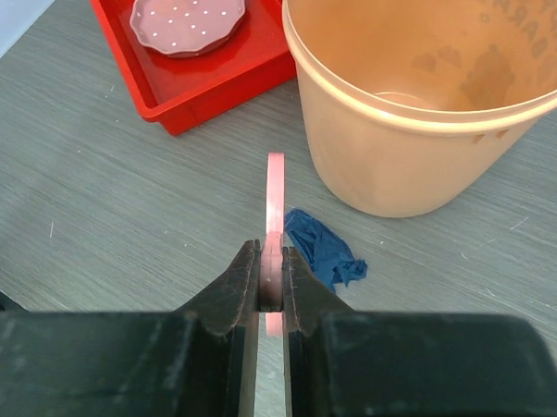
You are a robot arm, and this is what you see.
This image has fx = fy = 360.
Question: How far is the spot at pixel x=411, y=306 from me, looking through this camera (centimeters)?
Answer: The spot at pixel x=411, y=306 sits about 41.3 cm away.

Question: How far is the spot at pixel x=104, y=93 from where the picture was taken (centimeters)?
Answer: Its depth is about 57.8 cm.

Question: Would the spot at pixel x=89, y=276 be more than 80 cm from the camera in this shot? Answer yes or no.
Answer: no

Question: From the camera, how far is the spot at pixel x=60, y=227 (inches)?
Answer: 19.7 in.

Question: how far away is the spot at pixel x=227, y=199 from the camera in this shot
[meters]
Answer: About 0.487 m from the camera.

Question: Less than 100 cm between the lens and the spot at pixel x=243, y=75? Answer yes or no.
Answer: yes

